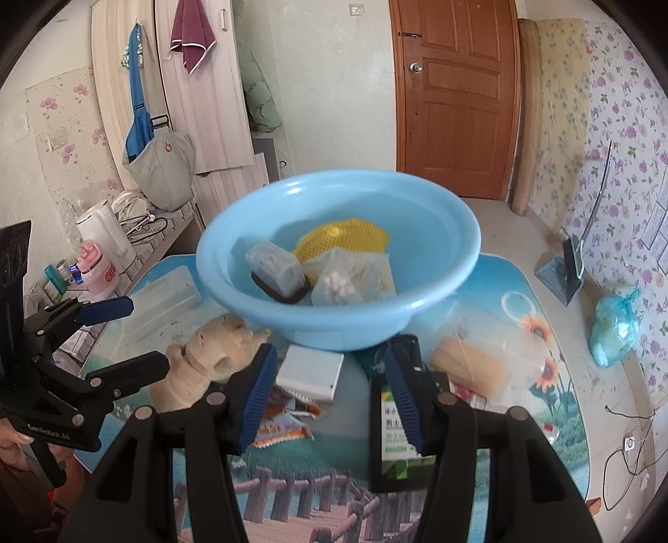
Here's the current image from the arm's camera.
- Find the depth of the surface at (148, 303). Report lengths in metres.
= 0.253
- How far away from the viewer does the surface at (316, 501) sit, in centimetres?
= 12.9
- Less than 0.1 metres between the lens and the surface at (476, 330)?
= No.
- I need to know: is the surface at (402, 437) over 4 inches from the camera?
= Yes.
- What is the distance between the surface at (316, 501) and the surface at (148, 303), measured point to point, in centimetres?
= 27.4
